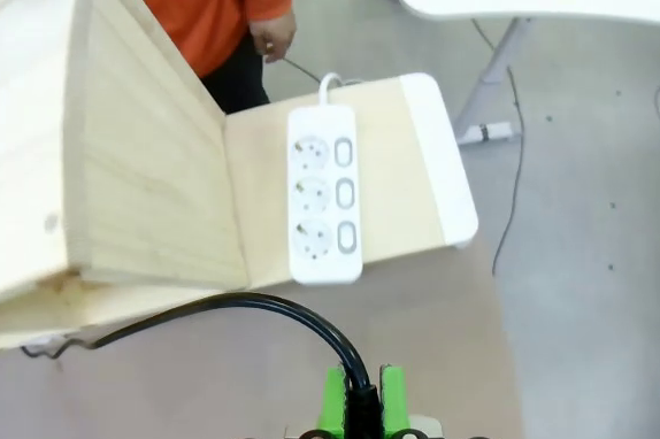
Query: Could you tell me the width of the white power strip at pixel [323, 193]?
Result: 6.8 cm
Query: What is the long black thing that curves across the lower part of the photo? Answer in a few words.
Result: A black cable
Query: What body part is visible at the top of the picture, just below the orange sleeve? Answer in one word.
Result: Hand
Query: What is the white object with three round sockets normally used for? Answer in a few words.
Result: Powering several electrical devices
